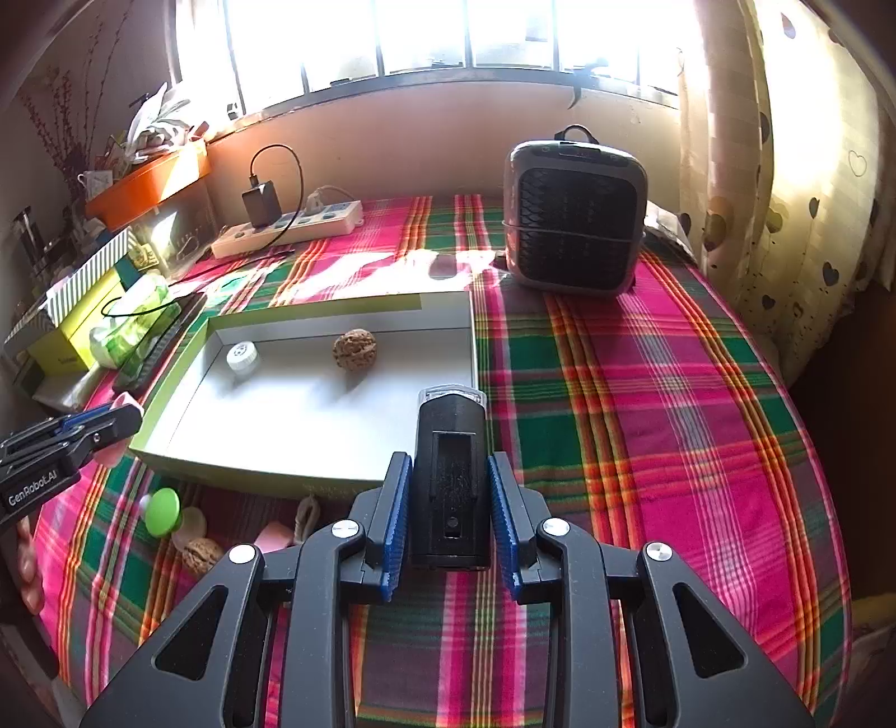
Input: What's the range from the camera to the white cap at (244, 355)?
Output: 24.3 cm
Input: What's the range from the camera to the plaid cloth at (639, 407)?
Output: 20.5 cm
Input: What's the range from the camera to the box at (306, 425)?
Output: 21.6 cm
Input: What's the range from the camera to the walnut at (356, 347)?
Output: 22.9 cm
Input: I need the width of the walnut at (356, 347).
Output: 3.1 cm
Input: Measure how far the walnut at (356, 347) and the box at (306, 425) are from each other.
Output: 6.3 cm
